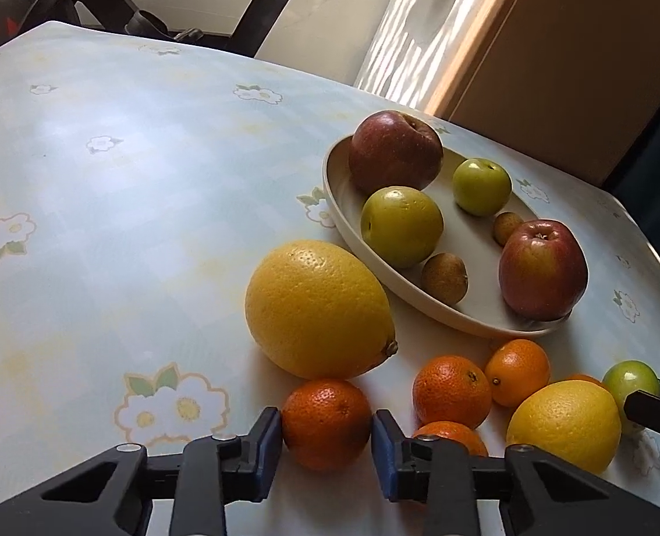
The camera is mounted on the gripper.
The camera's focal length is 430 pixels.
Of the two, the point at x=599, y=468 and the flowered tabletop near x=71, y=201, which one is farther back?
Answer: The flowered tabletop near x=71, y=201.
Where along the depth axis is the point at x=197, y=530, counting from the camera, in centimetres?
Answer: About 6.1 centimetres.
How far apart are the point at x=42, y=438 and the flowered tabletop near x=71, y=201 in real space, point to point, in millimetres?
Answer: About 138 millimetres.
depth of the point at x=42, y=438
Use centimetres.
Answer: About 12.9 centimetres.
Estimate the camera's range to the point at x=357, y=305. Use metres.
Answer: About 0.159 metres.
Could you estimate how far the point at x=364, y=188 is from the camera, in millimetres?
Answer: About 290 millimetres.
